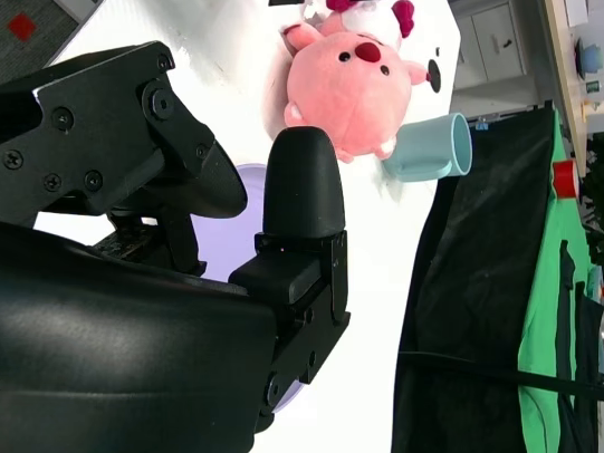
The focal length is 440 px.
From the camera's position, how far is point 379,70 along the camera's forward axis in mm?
371

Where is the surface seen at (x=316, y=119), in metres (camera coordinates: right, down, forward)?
(0.013, -0.095, 0.390)

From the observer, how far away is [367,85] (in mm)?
368

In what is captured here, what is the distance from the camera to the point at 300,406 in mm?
412

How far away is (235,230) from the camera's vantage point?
0.364 m

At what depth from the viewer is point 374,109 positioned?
0.374 meters

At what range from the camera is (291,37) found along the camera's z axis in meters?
0.434

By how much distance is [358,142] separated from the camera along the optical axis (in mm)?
393

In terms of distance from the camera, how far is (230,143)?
36.9cm

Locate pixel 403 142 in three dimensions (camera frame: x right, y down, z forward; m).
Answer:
(0.134, -0.112, 0.587)

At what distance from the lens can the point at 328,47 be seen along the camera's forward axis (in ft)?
1.253
